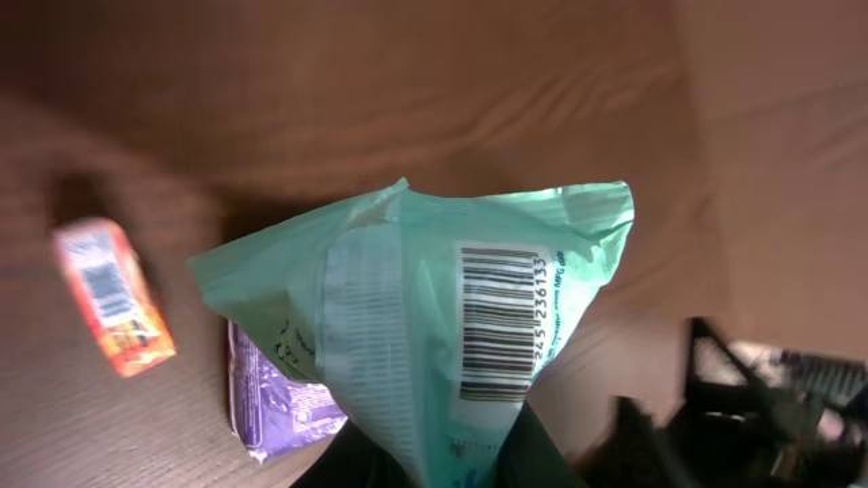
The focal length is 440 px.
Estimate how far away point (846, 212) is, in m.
0.658
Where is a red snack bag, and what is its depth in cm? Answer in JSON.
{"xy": [91, 244], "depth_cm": 21.9}
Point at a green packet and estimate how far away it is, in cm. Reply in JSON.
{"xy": [408, 296], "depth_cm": 7.0}
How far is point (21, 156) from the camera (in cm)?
22.5
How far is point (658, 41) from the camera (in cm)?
64.9
